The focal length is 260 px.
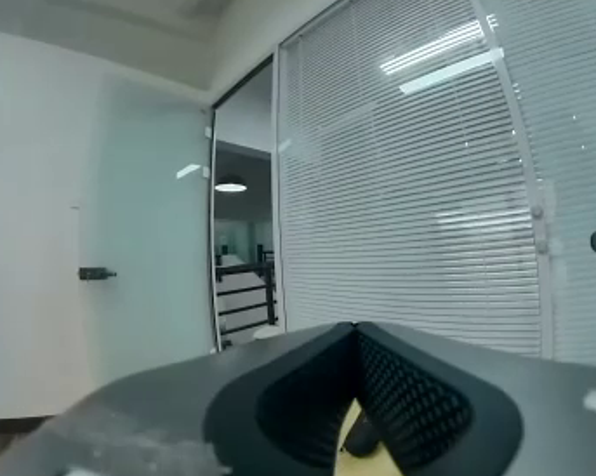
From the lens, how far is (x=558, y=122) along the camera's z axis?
18.61 inches

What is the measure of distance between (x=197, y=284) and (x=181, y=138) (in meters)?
1.119

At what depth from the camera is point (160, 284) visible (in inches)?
71.17

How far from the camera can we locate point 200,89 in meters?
2.087

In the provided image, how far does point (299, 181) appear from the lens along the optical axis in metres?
1.255

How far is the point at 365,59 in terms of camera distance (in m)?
0.944

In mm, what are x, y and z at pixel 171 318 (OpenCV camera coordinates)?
(-902, 590, 1843)

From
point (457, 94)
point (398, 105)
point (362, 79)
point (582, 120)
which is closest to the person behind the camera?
point (582, 120)

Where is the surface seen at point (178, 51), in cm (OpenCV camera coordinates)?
(-116.4, -162.8, 195.0)

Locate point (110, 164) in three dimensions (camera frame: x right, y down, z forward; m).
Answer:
(-1.290, -0.443, 1.587)

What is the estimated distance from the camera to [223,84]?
1.859 meters

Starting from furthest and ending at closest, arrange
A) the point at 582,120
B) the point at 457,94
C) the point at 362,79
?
the point at 362,79 > the point at 457,94 > the point at 582,120

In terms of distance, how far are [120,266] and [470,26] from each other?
225.1 cm

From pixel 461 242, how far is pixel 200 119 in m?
2.095

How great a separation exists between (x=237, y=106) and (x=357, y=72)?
161.4 centimetres

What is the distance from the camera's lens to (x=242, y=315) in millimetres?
2565

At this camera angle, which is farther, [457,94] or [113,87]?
[113,87]

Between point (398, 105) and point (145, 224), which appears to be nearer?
point (398, 105)

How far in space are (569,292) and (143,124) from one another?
2455 millimetres

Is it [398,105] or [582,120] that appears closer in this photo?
[582,120]

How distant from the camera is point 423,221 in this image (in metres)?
0.834

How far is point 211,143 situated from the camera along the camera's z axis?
6.794ft

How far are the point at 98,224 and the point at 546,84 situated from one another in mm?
2323
